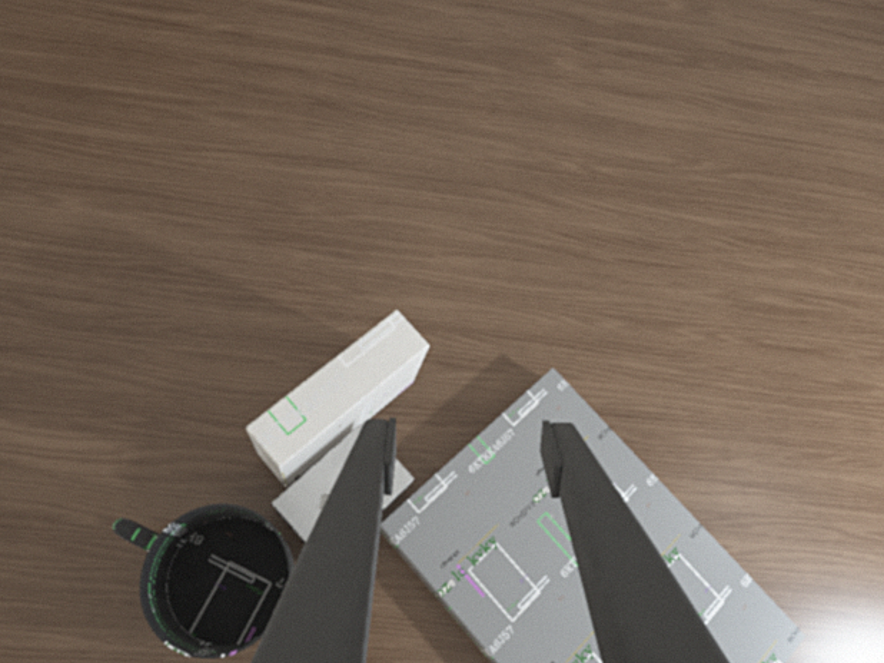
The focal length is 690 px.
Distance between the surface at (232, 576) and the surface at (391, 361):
17.4 cm
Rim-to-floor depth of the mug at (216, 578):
6.9 cm
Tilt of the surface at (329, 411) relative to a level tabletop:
1°
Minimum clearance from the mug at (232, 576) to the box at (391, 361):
2.6 cm
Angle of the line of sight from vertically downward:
22°
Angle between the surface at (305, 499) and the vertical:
90°
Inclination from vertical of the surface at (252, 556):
90°
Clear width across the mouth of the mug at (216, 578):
7.8 cm
